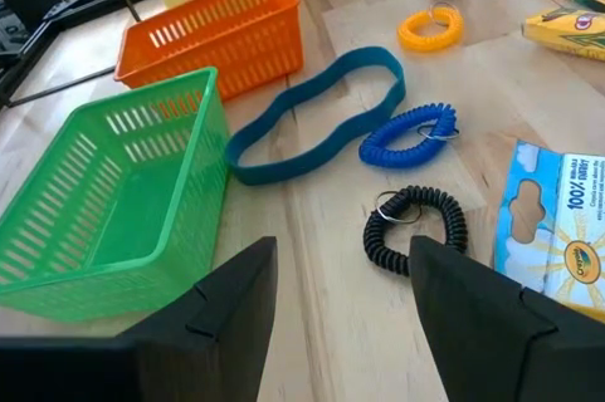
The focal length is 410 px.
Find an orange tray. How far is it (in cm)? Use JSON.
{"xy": [193, 29], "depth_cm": 38.9}
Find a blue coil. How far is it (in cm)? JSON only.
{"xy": [376, 156], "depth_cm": 23.6}
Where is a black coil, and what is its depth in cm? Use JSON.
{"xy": [427, 196], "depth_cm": 20.4}
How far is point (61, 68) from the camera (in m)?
0.532
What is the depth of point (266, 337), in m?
0.090
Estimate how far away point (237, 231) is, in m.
0.238
